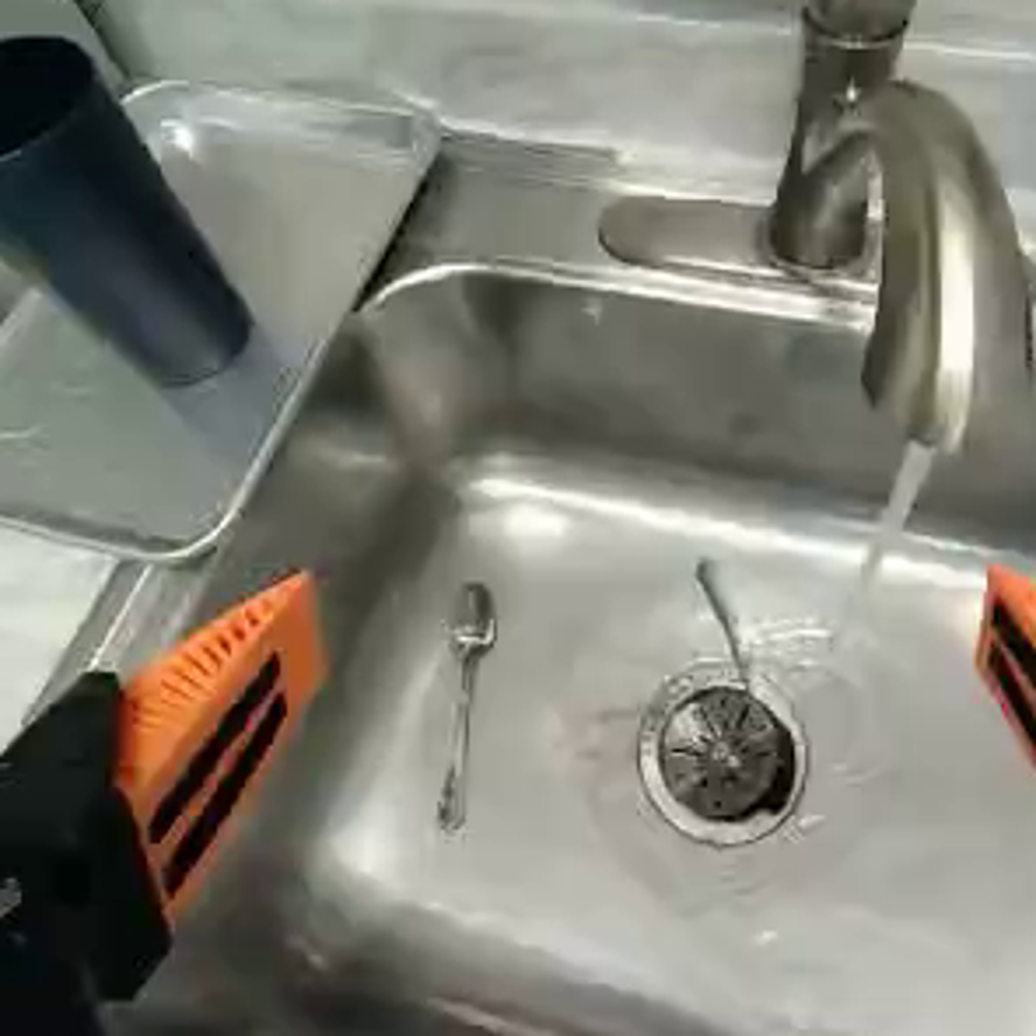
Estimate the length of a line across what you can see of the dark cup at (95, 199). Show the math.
Actual size ≈ 7.5 cm
Endpoints: (24, 270), (146, 149)
Apparent size = √((146 − 24)² + (270 − 149)²) = 172 px
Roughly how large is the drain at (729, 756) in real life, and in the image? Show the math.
Actual size ≈ 10.6 cm
Endpoints: (642, 756), (803, 756)
Apparent size = 803 − 642 = 161 px
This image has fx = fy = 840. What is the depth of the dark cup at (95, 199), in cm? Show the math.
Distance = focal length × actual size / apparent size = 840 × 7.5 / 172 = 36.6 cm
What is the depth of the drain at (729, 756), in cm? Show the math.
Distance = focal length × actual size / apparent size = 840 × 10.6 / 161 = 55.3 cm
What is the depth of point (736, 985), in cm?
47.9
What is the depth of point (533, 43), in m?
0.521
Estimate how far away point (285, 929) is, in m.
0.472
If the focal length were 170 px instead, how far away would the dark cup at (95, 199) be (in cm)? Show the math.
Distance = focal length × actual size / apparent size = 170 × 7.5 / 172 = 7.4 cm
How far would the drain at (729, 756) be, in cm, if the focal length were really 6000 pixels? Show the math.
Distance = focal length × actual size / apparent size = 6000 × 10.6 / 161 = 395.0 cm
